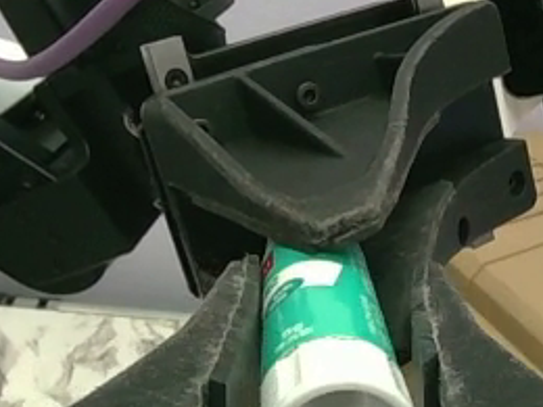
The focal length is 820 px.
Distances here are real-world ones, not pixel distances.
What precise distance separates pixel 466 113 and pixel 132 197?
14.0 cm

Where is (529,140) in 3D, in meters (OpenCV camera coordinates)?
(0.218, -0.053, 0.671)

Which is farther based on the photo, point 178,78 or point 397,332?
point 178,78

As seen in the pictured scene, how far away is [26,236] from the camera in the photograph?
0.323m

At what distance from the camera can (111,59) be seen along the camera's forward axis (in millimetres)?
281

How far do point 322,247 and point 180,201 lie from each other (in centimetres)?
6.4

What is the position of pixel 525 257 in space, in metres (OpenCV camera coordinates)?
(0.169, 0.037, 0.532)

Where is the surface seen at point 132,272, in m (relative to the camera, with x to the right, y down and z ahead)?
(-0.129, 0.065, 0.805)

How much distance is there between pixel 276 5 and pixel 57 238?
399mm

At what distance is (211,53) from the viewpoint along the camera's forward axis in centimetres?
21.6

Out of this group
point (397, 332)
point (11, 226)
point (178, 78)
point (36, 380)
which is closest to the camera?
point (397, 332)

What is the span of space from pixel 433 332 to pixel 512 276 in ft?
1.411

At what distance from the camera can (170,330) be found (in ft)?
2.517

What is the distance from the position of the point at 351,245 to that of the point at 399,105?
52 millimetres

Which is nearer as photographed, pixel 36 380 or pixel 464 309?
pixel 464 309

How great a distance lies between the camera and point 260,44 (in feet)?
0.717

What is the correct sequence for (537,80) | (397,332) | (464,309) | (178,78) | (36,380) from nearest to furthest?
(464,309) → (397,332) → (178,78) → (537,80) → (36,380)

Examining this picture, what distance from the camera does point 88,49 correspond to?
28.0cm

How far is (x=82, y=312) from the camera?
0.778 meters

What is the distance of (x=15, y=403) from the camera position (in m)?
0.682

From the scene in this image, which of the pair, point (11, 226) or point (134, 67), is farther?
point (11, 226)

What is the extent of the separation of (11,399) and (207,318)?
0.616 meters

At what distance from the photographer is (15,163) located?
310mm
